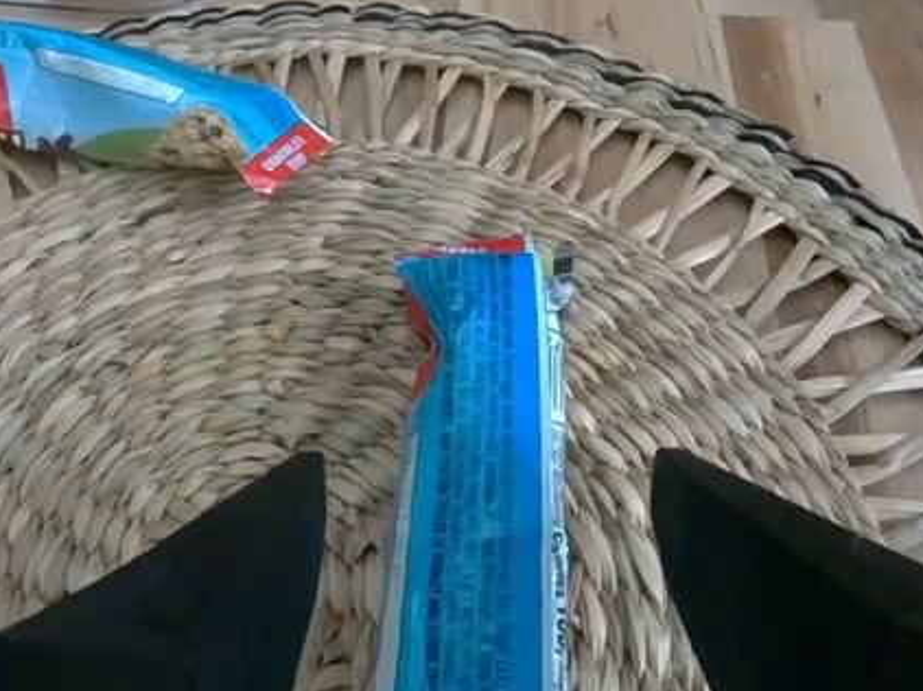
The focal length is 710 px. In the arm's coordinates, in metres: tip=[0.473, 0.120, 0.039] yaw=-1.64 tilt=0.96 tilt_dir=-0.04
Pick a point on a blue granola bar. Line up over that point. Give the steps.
Blue granola bar: at (471, 486)
Where the gripper would land: (488, 502)
Gap right in the image ≈ -0.003 m
Gap up in the image ≈ 0.003 m
Image right, in the arm's axes = (cos(yaw), sin(yaw)) = (cos(-1.64), sin(-1.64)) = (-0.069, -0.998)
Image up, in the arm's axes = (-sin(yaw), cos(yaw)) = (0.998, -0.069)
Move = gap right × image right + gap up × image up = -0.003 × (-0.069, -0.998) + 0.003 × (0.998, -0.069) = (0.003, 0.003) m
Goal = tip + move = (0.473, 0.120) + (0.003, 0.003) = (0.476, 0.123) m
Distance to move = √(0.003² + 0.003²) = 0.004 m
Lined up before the move (within 0.02 m)? 0.004 < 0.02, so yes
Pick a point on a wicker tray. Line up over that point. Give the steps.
Wicker tray: at (40, 399)
Where the gripper would land: (488, 502)
Gap right in the image ≈ -0.099 m
Gap up in the image ≈ 0.035 m
Image right, in the arm's axes = (cos(yaw), sin(yaw)) = (cos(-1.64), sin(-1.64)) = (-0.069, -0.998)
Image up, in the arm's axes = (-sin(yaw), cos(yaw)) = (0.998, -0.069)
Move = gap right × image right + gap up × image up = -0.099 × (-0.069, -0.998) + 0.035 × (0.998, -0.069) = (0.042, 0.096) m
Goal = tip + move = (0.473, 0.120) + (0.042, 0.096) = (0.515, 0.216) m
Distance to move = √(0.042² + 0.096²) = 0.105 m
Lined up before the move (within 0.02 m)? 0.105 ≥ 0.02, so no
